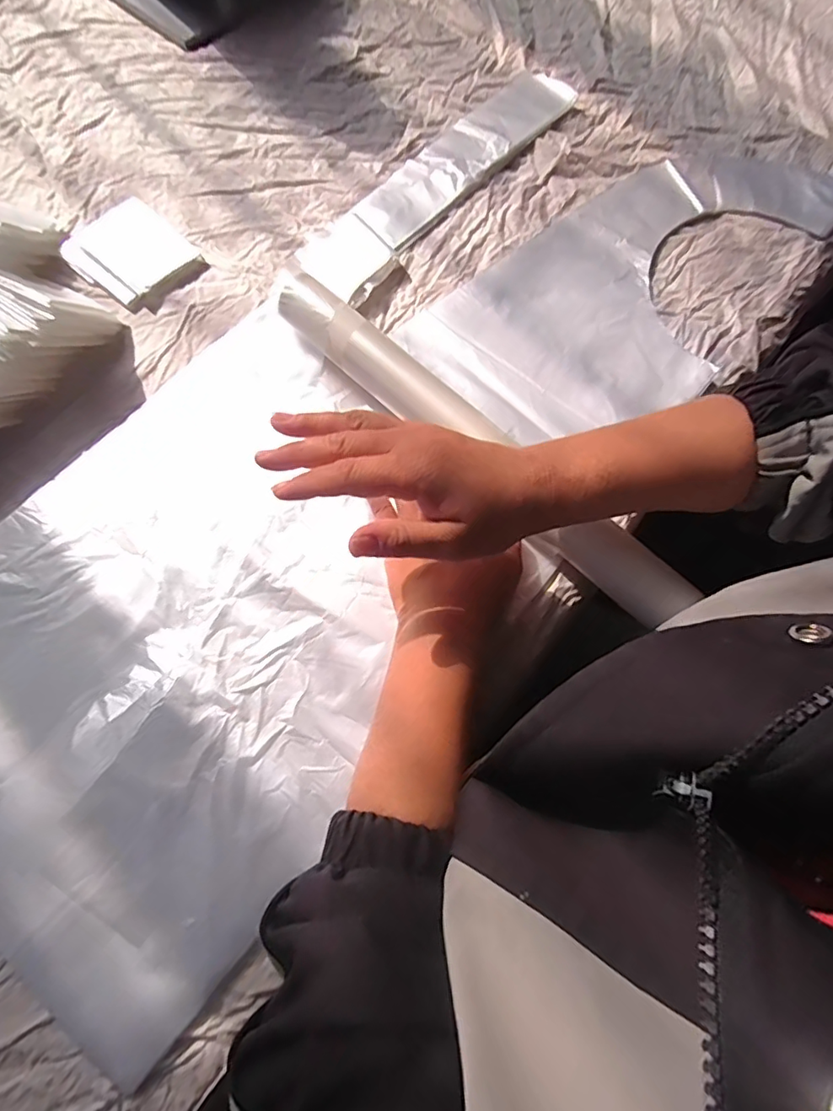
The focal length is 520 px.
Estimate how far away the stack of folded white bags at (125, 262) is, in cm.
43.2
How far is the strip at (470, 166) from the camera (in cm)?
47.0
